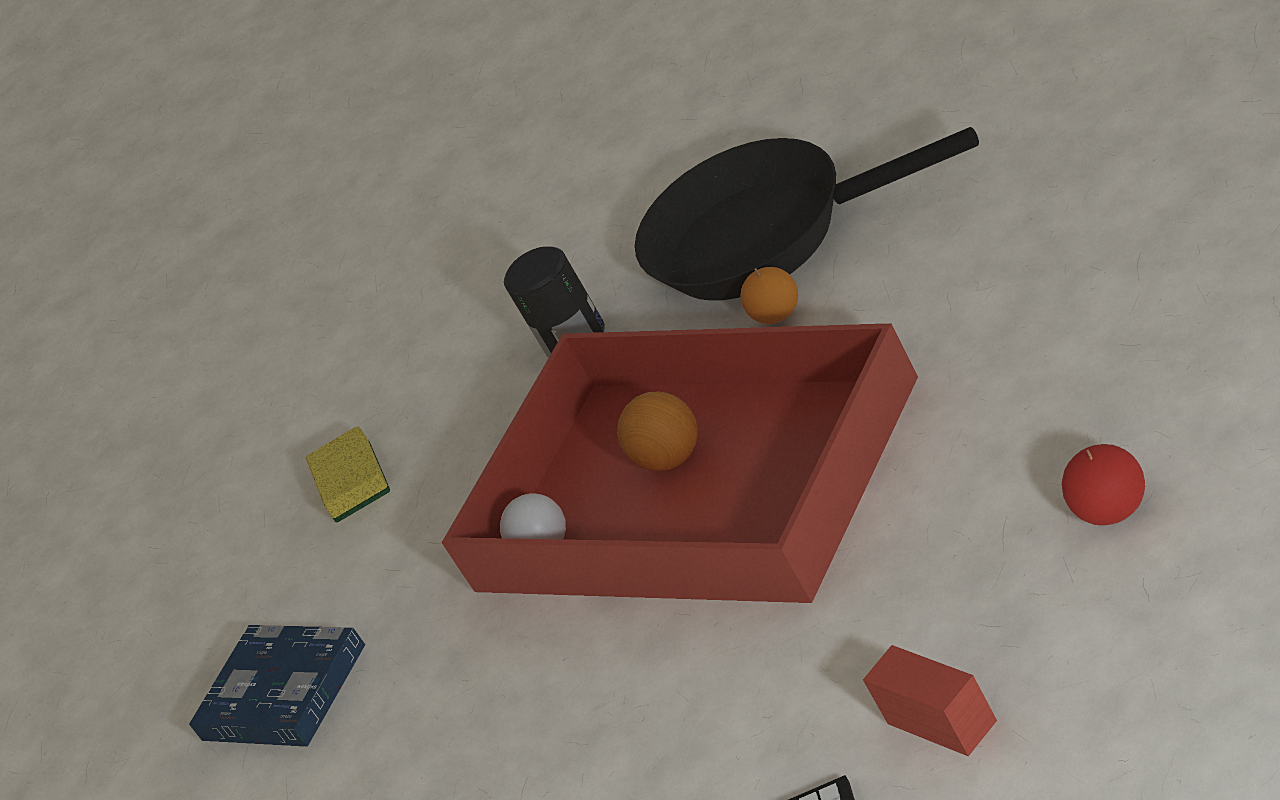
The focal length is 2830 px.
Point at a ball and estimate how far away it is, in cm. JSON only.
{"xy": [532, 518], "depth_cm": 283.1}
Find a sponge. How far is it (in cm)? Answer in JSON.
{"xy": [347, 474], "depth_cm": 308.1}
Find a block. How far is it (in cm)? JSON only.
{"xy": [930, 700], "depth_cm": 241.5}
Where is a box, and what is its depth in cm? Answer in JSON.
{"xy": [277, 685], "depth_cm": 286.4}
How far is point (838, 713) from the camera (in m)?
2.54
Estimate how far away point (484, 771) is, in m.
2.68
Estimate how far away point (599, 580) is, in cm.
277.6
